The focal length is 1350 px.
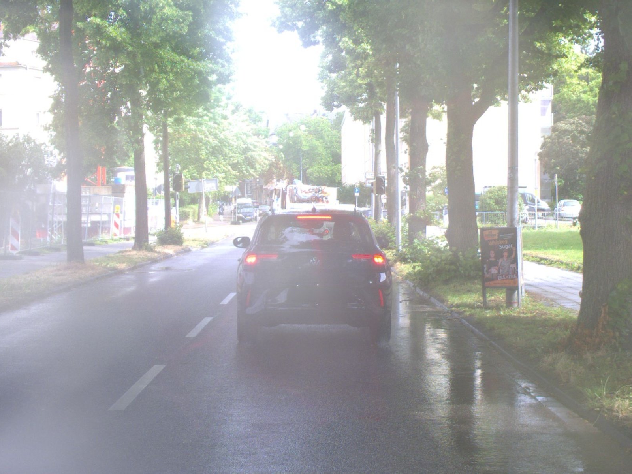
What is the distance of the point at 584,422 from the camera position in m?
10.1

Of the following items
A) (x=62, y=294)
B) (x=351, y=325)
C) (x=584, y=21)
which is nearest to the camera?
(x=351, y=325)

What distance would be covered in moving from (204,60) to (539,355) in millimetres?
33822

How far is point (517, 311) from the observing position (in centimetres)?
1993

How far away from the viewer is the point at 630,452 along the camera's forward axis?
29.2ft

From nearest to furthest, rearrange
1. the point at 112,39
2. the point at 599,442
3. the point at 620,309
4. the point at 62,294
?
1. the point at 599,442
2. the point at 620,309
3. the point at 62,294
4. the point at 112,39

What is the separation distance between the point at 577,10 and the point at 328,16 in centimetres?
2649

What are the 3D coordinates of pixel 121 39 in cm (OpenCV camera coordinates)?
(-601, -607, 4186)

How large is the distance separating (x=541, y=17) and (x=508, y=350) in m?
10.3

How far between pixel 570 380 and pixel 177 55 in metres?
33.6

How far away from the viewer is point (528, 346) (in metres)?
14.9

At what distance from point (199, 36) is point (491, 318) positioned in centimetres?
2825

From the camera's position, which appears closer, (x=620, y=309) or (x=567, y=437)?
(x=567, y=437)

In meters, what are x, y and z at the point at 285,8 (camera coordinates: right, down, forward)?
(-1.08, -8.17, 48.61)

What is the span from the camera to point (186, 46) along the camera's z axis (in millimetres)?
42979

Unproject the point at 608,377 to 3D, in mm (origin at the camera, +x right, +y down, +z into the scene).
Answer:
(2527, 1200, 11680)

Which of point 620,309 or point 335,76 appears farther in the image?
point 335,76

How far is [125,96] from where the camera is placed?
4346 cm

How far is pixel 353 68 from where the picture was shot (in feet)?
168

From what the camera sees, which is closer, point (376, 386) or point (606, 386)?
point (606, 386)

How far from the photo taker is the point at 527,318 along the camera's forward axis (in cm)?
1869

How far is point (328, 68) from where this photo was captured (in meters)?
58.8

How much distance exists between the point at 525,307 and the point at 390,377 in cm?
579
